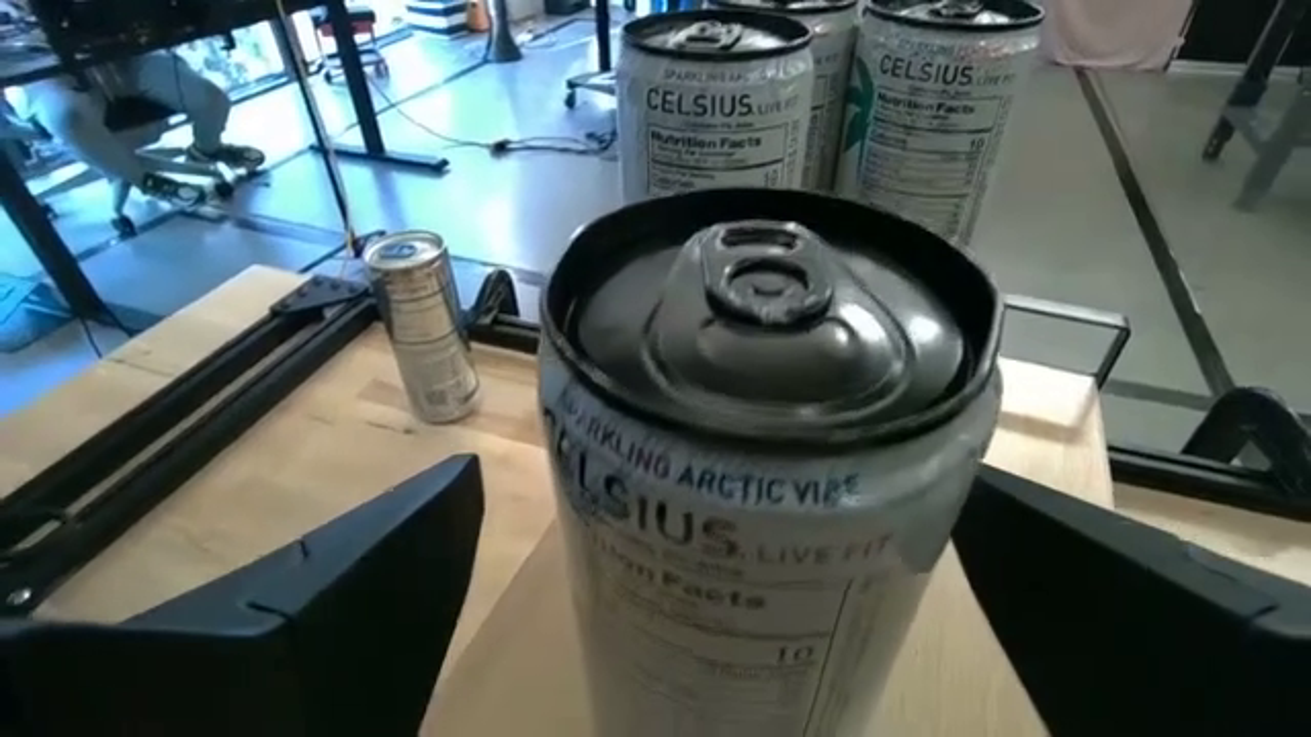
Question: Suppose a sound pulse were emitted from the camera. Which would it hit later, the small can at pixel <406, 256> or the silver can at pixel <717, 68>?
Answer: the small can

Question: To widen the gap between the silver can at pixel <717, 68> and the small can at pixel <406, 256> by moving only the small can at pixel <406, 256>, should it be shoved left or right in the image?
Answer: left

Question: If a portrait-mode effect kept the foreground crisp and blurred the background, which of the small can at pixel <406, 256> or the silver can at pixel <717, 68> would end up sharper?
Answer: the silver can

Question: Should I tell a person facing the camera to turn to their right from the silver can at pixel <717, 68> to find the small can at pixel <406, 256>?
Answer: yes

